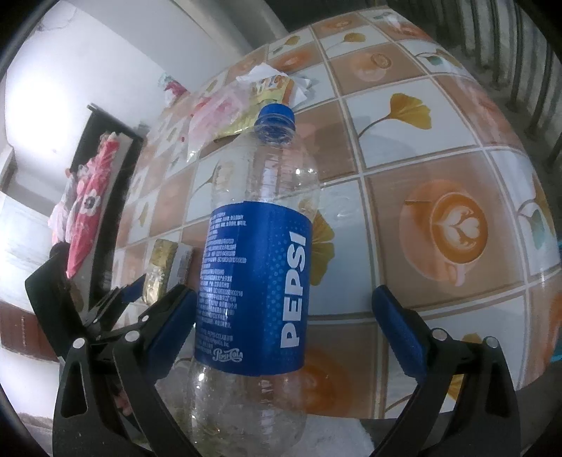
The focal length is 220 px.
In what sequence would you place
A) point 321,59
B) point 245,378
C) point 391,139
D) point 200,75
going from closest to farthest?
point 245,378, point 391,139, point 321,59, point 200,75

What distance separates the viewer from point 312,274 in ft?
0.39

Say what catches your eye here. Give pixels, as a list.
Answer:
- clear bottle (256, 288)

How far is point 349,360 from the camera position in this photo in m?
0.09

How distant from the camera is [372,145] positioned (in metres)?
0.12

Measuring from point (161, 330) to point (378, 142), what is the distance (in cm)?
15.4

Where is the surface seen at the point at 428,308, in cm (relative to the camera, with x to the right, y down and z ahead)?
(6.8, 3.6, 7.9)

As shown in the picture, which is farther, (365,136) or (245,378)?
(365,136)

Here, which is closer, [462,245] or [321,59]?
[462,245]

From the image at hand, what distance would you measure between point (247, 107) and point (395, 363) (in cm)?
23.7

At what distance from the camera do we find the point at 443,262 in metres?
0.08

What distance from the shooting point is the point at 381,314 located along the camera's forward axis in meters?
0.09

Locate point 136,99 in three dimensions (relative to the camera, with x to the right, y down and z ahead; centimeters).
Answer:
(-128.7, -115.3, 125.9)

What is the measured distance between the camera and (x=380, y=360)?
83 mm

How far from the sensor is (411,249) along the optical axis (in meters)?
0.09

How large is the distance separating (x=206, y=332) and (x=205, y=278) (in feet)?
0.08

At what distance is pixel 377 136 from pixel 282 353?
0.449ft

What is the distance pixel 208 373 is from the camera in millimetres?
72
